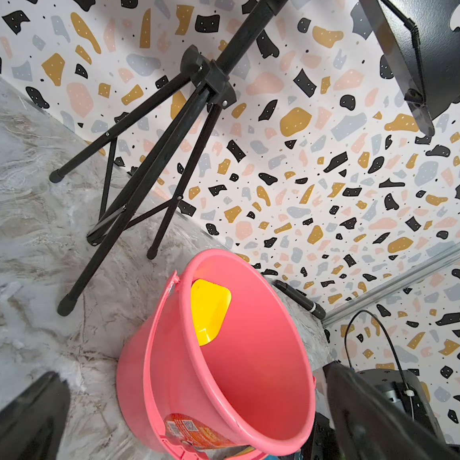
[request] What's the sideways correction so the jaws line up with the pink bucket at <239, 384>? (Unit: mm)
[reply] 58 right
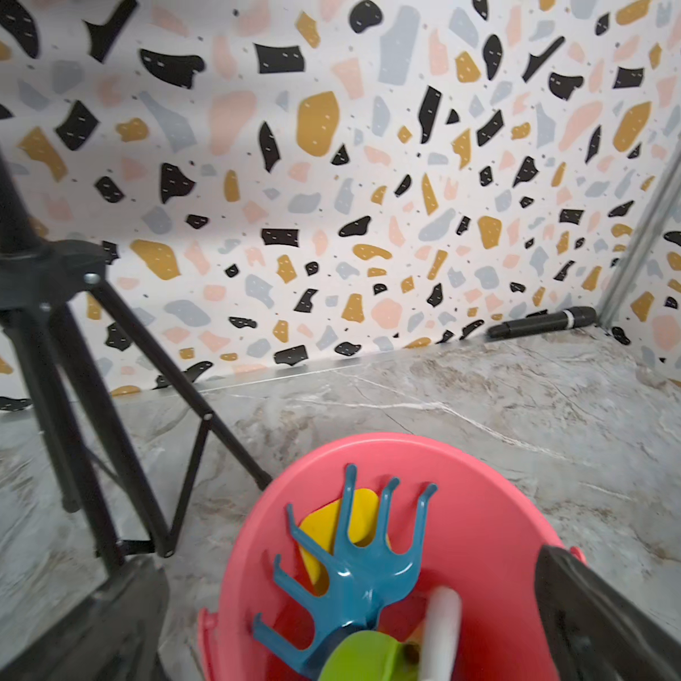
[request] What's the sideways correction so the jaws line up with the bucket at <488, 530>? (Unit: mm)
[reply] 101 right
